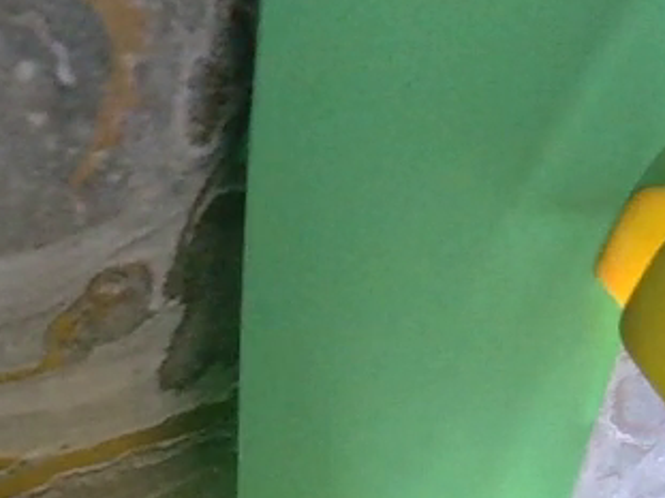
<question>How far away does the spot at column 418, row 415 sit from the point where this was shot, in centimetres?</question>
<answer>about 10 cm</answer>
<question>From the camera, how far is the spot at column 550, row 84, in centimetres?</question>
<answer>about 10 cm</answer>
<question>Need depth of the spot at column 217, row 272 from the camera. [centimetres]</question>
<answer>about 7 cm</answer>
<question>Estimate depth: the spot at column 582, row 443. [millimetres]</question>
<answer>about 160 mm</answer>
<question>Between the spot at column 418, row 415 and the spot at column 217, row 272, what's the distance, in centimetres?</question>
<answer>about 4 cm</answer>
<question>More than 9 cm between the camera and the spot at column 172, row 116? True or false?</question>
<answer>false</answer>
